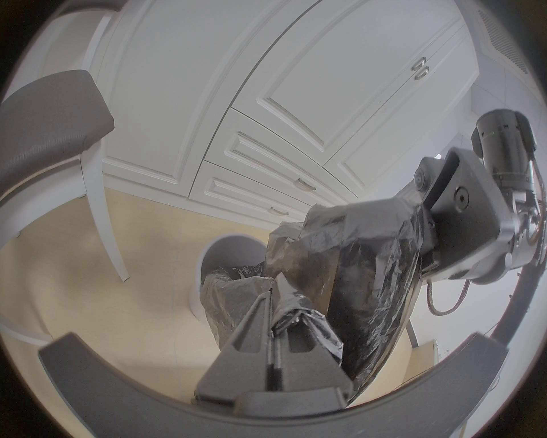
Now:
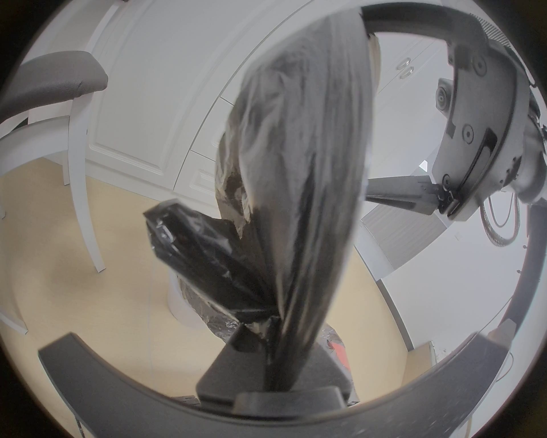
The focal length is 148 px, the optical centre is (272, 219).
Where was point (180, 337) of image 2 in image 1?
[201, 335]
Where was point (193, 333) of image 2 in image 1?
[213, 332]
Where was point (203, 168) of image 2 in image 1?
[217, 176]
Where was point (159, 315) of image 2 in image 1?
[182, 317]
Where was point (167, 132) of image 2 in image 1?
[179, 143]
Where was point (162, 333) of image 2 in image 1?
[185, 333]
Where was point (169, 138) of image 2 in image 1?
[182, 149]
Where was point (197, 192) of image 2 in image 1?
[212, 198]
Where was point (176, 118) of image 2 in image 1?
[188, 130]
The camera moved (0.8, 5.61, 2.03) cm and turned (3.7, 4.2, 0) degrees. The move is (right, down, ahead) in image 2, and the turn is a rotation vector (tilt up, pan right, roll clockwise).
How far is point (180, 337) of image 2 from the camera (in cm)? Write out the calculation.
In image 1: (201, 335)
Lens distortion: too large to triangulate
Depth by eye ~ 27.8 cm
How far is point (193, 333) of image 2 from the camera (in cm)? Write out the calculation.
In image 1: (213, 332)
Lens distortion: too large to triangulate
Depth by eye ~ 30.7 cm
